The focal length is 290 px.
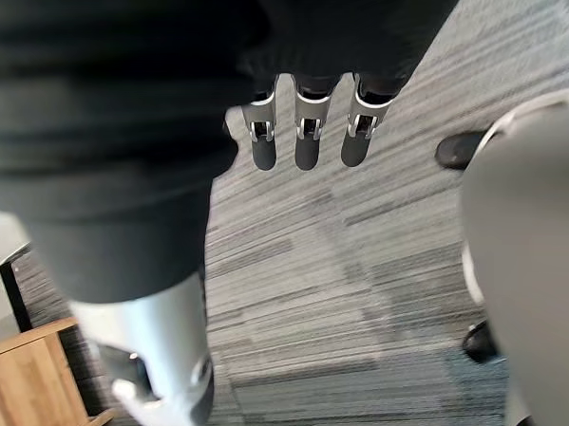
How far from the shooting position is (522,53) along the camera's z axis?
17.68 inches

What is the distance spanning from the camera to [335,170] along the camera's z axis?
58.6cm

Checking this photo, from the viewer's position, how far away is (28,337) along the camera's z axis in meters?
0.88

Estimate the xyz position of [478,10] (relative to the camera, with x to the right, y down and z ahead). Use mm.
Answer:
(309, -323, 466)

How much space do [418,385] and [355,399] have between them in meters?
0.14

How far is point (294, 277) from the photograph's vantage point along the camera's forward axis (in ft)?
2.13

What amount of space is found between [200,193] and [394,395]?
691 mm

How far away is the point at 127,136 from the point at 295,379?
0.75m

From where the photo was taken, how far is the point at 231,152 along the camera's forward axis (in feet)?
0.20

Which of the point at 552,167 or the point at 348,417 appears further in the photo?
the point at 348,417

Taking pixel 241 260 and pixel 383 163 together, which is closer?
pixel 383 163

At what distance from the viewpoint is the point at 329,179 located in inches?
23.38

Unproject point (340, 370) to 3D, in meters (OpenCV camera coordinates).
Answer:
(0.124, 0.350, 0.627)

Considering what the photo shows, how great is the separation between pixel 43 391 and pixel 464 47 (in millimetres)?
1413

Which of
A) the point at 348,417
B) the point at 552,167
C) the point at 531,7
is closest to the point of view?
the point at 552,167

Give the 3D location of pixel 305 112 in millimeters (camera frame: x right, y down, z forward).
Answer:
(11, -51, 148)

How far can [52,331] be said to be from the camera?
0.92 meters

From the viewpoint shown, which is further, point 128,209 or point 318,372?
point 318,372

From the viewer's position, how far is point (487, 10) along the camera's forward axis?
1.513 ft

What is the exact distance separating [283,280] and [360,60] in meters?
0.62

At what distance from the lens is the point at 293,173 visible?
2.046 ft

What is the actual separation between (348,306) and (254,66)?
1.986 feet

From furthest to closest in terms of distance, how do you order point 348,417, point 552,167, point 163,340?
1. point 348,417
2. point 552,167
3. point 163,340
